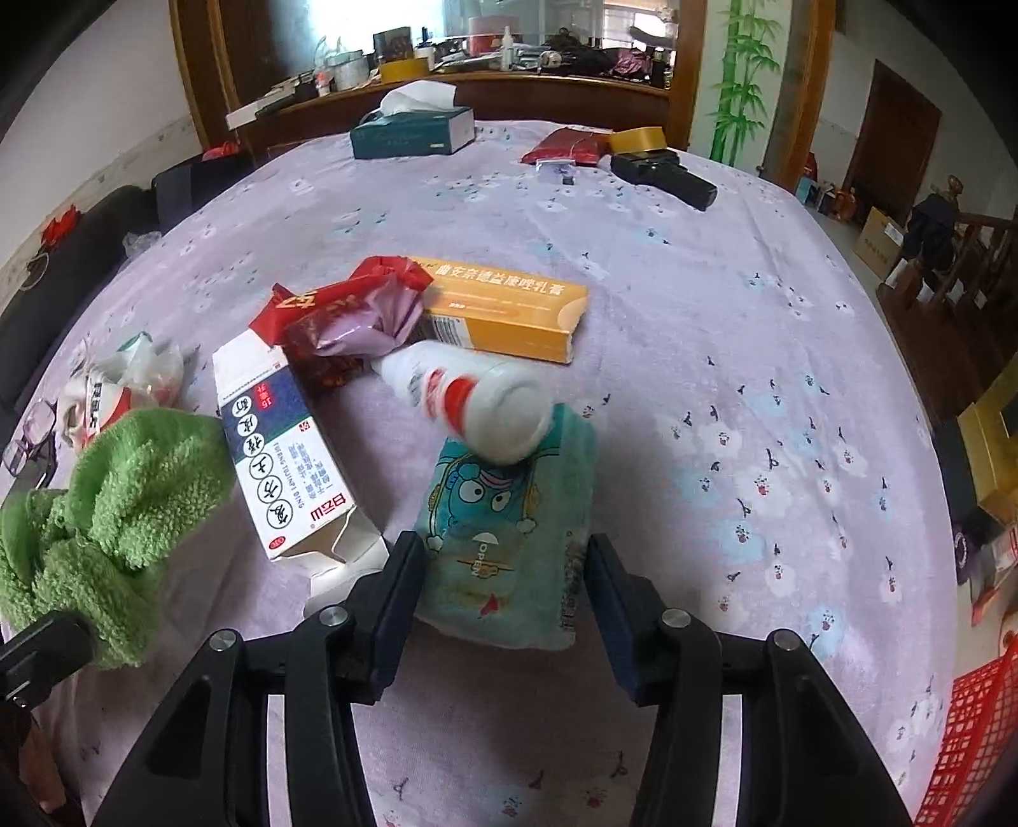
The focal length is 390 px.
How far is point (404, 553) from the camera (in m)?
0.103
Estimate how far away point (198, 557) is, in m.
0.131
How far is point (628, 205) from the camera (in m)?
0.287
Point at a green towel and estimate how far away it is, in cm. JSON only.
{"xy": [167, 489], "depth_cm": 8.7}
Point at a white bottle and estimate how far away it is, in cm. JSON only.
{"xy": [489, 400], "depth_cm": 11.1}
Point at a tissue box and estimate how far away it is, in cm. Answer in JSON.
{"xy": [404, 133], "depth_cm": 36.0}
